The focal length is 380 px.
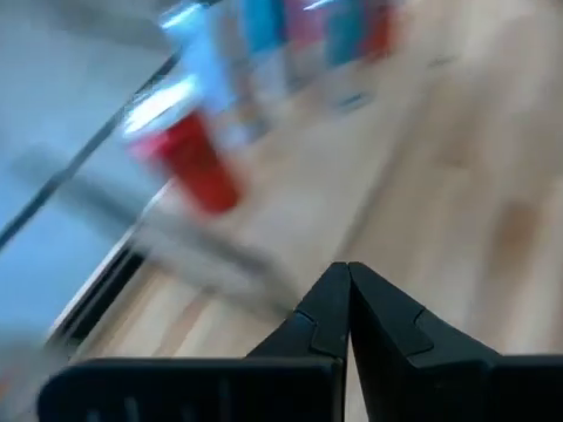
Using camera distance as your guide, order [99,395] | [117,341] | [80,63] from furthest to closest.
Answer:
[80,63] → [117,341] → [99,395]

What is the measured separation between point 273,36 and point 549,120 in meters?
0.325

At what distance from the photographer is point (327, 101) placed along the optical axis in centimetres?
43.2

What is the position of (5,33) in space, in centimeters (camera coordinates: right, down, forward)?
(-181.3, -117.3, 266.5)

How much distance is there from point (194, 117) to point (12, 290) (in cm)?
161.4

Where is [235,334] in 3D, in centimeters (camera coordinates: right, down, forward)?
(-4.3, 11.6, 36.0)

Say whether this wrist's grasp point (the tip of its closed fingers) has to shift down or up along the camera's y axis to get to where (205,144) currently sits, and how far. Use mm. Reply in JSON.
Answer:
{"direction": "up", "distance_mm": 72}

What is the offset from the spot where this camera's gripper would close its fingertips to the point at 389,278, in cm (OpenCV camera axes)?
(8.4, 4.4, 24.8)

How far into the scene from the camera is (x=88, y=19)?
8.438ft

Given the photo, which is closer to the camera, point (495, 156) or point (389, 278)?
point (389, 278)

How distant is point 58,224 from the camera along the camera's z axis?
166.2 cm

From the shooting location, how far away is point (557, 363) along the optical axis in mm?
33

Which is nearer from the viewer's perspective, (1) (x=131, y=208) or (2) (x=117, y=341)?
(2) (x=117, y=341)

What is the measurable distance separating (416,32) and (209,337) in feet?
1.422

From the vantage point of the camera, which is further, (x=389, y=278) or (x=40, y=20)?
(x=40, y=20)

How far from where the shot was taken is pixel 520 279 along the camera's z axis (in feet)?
1.076

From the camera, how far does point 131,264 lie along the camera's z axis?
1.357ft

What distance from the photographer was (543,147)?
39.4 cm

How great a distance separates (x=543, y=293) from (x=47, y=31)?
311.1 centimetres

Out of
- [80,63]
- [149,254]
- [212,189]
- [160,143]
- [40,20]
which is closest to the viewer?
[160,143]

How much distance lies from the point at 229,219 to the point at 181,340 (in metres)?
0.123

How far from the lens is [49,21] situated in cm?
264.3

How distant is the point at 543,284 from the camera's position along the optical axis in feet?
1.053

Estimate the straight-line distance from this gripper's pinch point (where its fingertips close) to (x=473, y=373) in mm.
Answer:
71

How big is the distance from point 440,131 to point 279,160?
0.643 ft

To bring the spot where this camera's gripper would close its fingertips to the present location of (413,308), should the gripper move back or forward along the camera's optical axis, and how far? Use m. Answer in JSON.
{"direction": "back", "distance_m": 0.035}

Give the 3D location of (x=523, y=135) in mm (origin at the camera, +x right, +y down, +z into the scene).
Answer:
(275, -86, 408)
